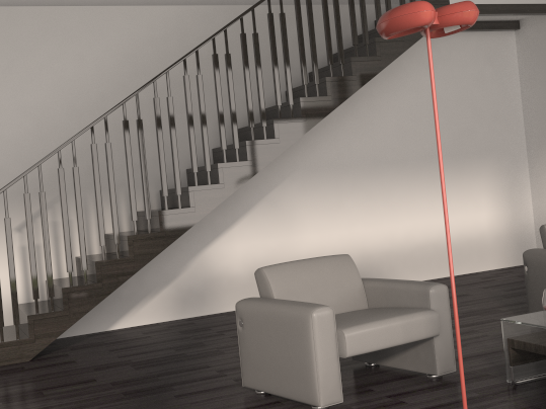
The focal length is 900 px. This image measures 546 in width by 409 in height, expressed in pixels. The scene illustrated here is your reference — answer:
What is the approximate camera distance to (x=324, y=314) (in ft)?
15.2

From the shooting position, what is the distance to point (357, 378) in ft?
17.5

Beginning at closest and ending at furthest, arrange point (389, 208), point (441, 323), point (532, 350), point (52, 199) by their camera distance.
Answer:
point (532, 350) < point (441, 323) < point (52, 199) < point (389, 208)

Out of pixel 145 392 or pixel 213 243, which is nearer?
pixel 145 392

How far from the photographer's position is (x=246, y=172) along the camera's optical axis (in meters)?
7.87

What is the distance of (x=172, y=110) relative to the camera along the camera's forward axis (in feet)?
25.1

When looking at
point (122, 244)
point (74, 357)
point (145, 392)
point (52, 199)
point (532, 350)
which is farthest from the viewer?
point (52, 199)

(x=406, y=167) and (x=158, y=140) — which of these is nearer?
(x=158, y=140)

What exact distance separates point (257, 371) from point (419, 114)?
5186mm

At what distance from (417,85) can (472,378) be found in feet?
17.0

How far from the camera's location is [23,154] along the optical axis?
322 inches

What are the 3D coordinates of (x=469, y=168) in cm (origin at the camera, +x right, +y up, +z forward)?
(218, 40, 985)

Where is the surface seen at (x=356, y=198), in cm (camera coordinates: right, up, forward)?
(87, 6, 934)

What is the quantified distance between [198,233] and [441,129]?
117 inches

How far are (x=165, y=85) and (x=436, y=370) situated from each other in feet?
15.1

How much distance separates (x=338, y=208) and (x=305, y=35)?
1809 millimetres

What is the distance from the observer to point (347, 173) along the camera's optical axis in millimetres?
9314

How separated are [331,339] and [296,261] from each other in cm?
86

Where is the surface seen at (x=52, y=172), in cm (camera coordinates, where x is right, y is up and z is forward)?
(-198, 29, 826)

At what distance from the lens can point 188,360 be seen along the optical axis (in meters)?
6.48

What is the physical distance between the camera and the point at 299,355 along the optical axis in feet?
15.5

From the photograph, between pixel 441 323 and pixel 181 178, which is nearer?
pixel 441 323

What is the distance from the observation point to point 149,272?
337 inches
